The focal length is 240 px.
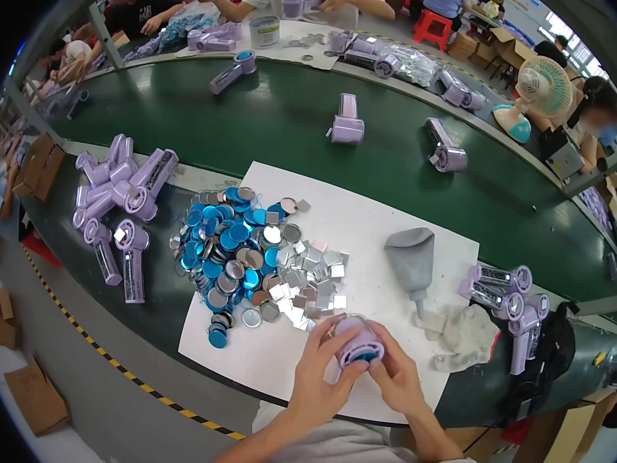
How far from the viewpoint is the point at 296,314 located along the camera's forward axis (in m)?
0.351

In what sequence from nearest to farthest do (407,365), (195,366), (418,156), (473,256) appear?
(407,365), (195,366), (473,256), (418,156)

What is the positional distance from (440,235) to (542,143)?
73.3 cm

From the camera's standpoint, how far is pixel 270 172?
0.416 m

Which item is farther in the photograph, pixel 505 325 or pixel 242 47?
pixel 242 47

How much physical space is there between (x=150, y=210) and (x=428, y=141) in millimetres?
612

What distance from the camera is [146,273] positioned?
37.1 cm

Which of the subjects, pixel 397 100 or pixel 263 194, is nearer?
pixel 263 194

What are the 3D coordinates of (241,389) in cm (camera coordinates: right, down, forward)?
(-11.6, 25.7, 31.5)

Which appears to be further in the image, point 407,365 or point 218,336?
point 218,336

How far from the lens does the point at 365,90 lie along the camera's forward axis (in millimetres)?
549

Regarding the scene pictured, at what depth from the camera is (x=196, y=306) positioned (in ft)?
1.146

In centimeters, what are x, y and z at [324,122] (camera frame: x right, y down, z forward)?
(3.1, -24.4, 49.0)

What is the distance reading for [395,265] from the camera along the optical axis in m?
0.358

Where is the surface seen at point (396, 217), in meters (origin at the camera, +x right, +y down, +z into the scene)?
(0.156, -0.027, 0.398)

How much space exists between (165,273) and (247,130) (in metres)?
0.919

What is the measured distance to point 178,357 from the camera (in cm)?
32.5

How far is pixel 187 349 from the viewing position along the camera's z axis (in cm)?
32.7

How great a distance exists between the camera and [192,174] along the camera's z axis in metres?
0.417

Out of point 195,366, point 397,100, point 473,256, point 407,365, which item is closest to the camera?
point 407,365

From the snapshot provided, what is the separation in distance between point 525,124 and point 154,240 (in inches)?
42.97

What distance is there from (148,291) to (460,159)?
0.681m

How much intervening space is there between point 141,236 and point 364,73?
654 mm
